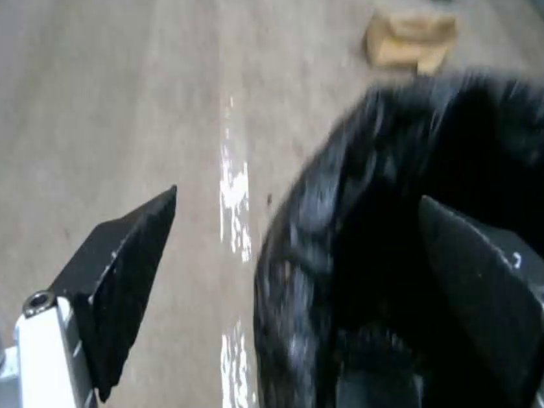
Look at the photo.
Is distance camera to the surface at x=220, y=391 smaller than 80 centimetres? yes
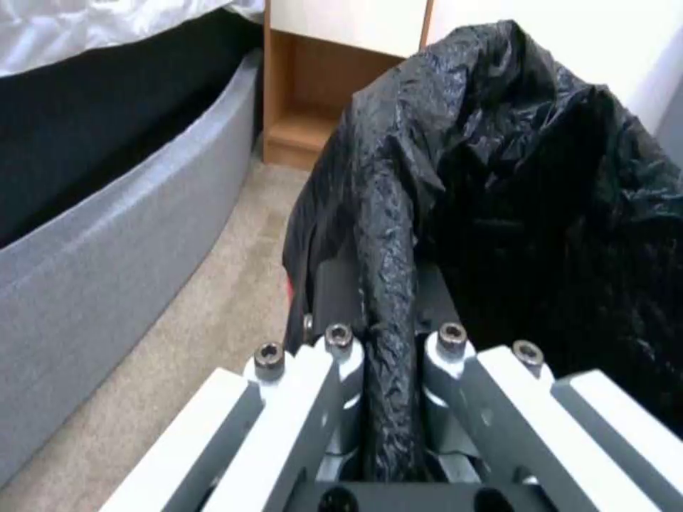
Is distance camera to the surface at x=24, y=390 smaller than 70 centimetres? yes
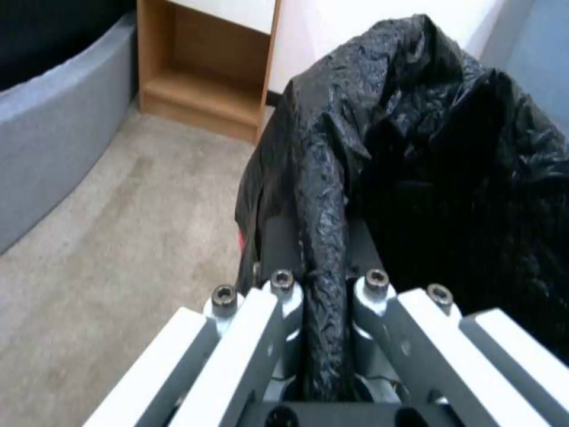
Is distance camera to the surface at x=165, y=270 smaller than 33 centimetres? no
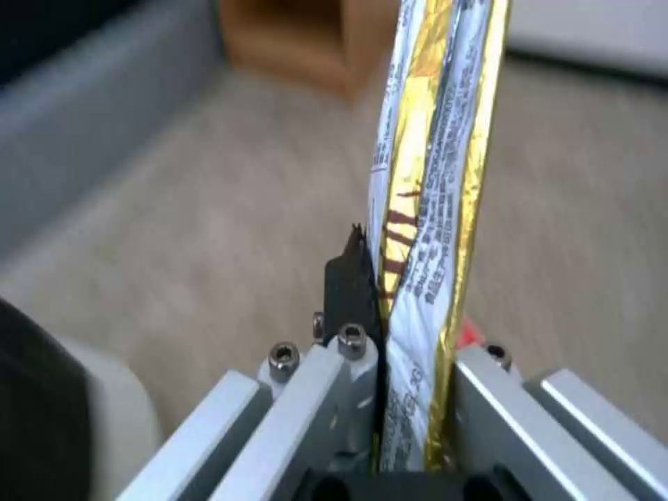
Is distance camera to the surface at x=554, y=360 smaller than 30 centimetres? no
